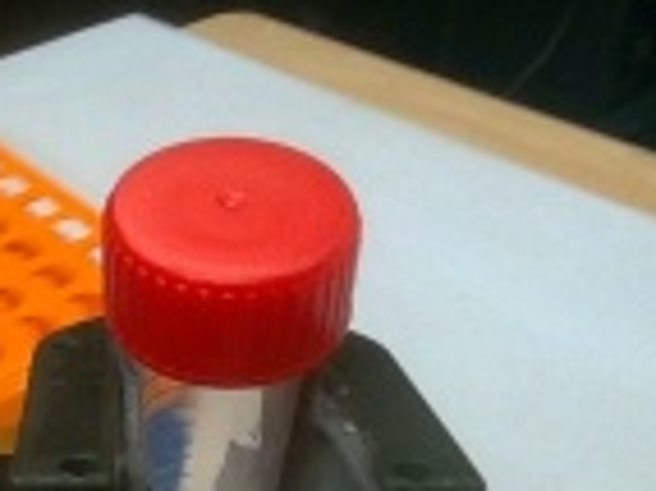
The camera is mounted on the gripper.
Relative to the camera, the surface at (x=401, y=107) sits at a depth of 62.4 centimeters.
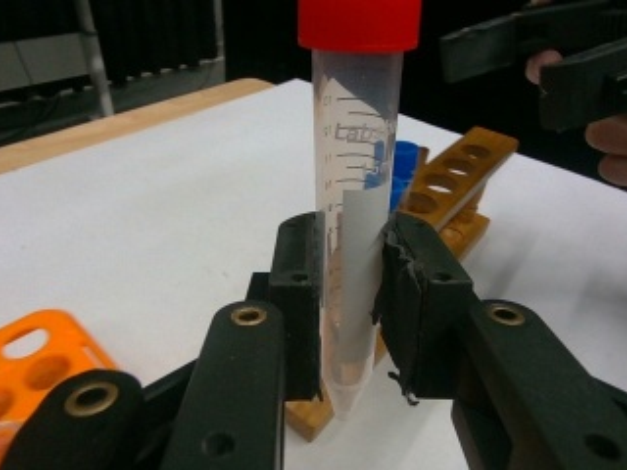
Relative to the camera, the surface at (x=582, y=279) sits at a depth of 33.0 centimeters.
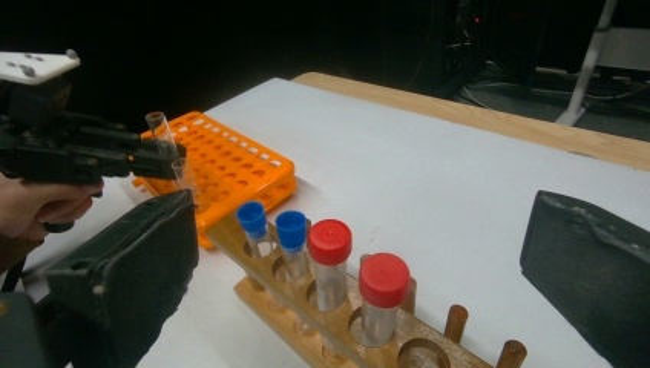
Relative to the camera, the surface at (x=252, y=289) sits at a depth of 27.8 centimeters.
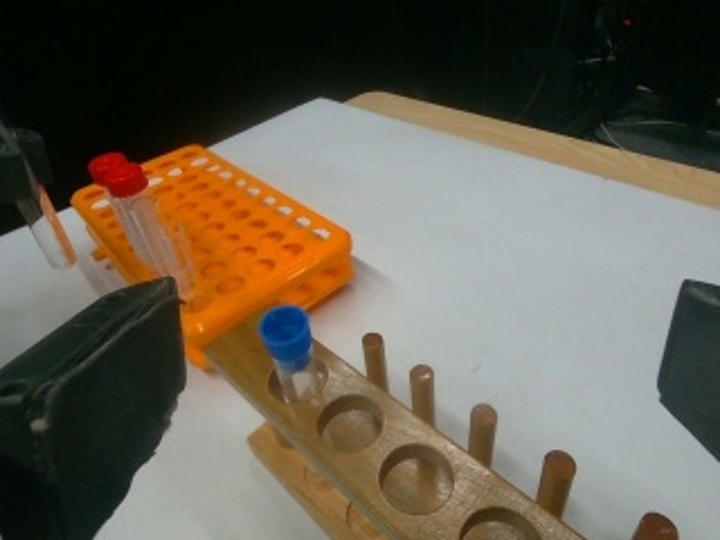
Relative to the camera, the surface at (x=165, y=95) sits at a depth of 105.1 centimeters.
